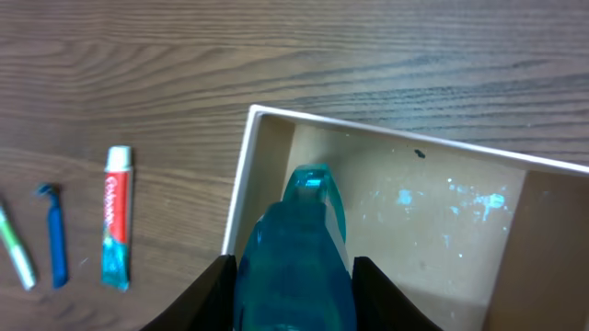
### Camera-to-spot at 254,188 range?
18.4 centimetres

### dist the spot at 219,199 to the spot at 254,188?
10.9 centimetres

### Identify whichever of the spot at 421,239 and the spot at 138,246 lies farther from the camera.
the spot at 138,246

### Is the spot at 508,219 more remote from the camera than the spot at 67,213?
no

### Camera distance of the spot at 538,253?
18.4 centimetres

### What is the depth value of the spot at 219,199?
28.1 centimetres

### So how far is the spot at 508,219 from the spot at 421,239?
6.5 centimetres

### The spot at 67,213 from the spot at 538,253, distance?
42.3 centimetres

